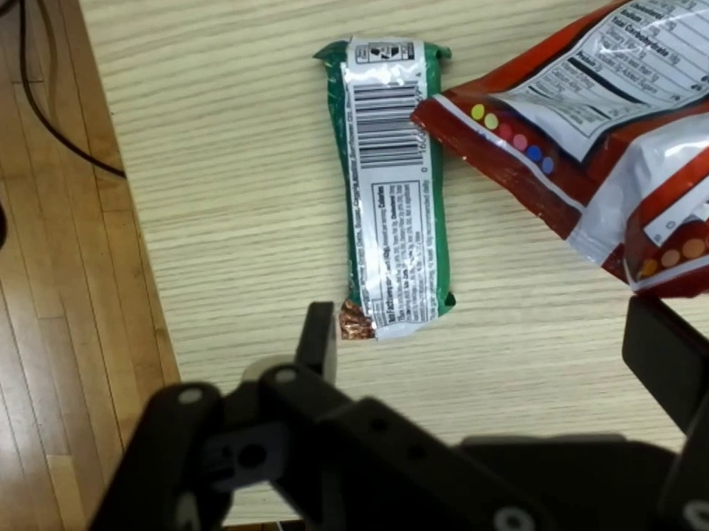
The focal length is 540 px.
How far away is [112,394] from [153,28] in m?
1.071

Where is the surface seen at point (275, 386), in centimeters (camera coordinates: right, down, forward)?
(-1.6, 2.4, 10.9)

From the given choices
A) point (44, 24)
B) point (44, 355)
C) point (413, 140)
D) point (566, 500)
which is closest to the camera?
point (566, 500)

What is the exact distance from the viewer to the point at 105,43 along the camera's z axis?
233mm

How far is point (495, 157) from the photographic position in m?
0.185

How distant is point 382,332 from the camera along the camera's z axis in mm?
243

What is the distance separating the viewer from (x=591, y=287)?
240 mm

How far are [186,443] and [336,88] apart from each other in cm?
15.3

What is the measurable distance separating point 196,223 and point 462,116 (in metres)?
0.131

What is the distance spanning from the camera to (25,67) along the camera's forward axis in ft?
3.172

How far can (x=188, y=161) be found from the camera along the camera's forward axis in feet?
0.799

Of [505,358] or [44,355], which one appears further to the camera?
[44,355]

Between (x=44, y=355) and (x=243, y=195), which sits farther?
(x=44, y=355)

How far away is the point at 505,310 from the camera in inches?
9.73

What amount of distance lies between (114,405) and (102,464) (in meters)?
0.153

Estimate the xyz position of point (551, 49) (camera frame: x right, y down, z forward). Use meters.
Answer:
(0.073, -0.080, 0.195)

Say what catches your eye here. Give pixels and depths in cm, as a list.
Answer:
- green-and-white wrapped bar (396,199): 21.4 cm
- red snack bag (611,133): 15.1 cm

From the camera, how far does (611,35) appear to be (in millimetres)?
181
